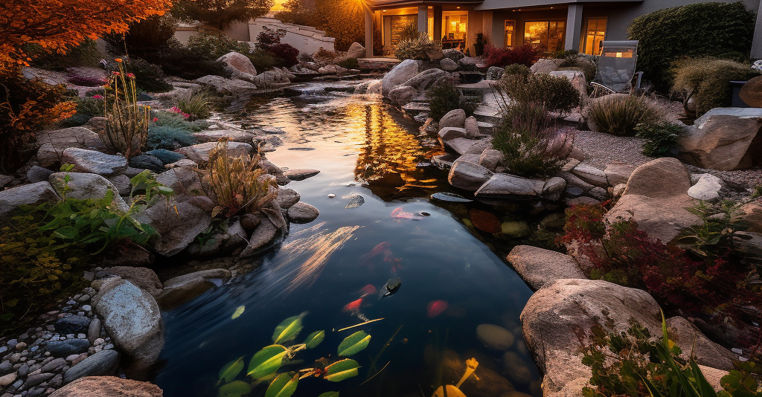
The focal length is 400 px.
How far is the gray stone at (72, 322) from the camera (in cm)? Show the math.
Opposite edges: (53, 325), (90, 321)
True size ≈ 27.5 cm
Size in pixels = √((90 - 53)² + (325 - 321)²) = 37 px
Depth = focal length · true size / size in pixels = 400 · 27.5 / 37 = 297.3 cm
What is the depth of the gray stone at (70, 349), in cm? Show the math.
Opposite edges: (45, 349), (90, 345)
True size ≈ 30.7 cm
Size in pixels = √((90 - 45)² + (349 - 345)²) = 45 px
Depth = focal length · true size / size in pixels = 400 · 30.7 / 45 = 272.9 cm
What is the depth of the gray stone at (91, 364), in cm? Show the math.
Opposite edges: (65, 372), (119, 362)
True size ≈ 37.6 cm
Size in pixels = √((119 - 65)² + (372 - 362)²) = 55 px
Depth = focal length · true size / size in pixels = 400 · 37.6 / 55 = 273.5 cm
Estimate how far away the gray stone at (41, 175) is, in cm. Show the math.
Opposite edges: (26, 172), (53, 172)
True size ≈ 30.1 cm
Size in pixels = 53 - 26 = 27 px
Depth = focal length · true size / size in pixels = 400 · 30.1 / 27 = 445.9 cm
